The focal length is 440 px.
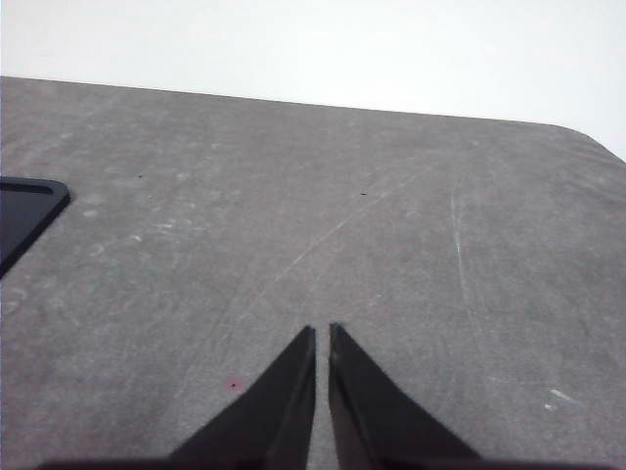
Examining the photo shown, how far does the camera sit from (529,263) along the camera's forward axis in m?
0.382

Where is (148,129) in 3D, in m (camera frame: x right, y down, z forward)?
(-0.214, -0.128, 0.548)

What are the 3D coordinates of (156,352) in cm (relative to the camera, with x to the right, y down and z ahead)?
(-9.9, 7.1, 26.5)

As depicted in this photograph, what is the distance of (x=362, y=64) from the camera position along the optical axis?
666 mm

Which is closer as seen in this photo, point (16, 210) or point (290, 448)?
point (290, 448)

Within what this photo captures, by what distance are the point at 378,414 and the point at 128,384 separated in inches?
8.26

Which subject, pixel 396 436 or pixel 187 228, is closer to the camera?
pixel 396 436

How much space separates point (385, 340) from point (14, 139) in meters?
0.464

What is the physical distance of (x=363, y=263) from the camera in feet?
1.178

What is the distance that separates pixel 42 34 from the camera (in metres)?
0.645

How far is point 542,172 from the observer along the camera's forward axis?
556 millimetres

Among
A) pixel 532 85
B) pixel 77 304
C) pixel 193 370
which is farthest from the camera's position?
pixel 532 85

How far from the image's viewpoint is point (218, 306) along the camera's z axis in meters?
0.303

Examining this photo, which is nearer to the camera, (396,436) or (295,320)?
(396,436)

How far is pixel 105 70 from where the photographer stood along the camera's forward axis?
2.203ft

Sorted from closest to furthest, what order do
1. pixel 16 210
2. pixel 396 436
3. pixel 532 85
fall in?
pixel 396 436, pixel 16 210, pixel 532 85

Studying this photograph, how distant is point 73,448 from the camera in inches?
8.37

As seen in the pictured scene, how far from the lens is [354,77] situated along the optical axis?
67.6 centimetres

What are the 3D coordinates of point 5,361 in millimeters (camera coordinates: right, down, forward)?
(-178, 72, 249)

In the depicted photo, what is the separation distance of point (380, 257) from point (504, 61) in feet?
1.505

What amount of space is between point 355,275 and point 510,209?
0.216 m

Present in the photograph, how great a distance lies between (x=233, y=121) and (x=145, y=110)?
0.398ft

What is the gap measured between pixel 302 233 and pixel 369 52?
388 millimetres
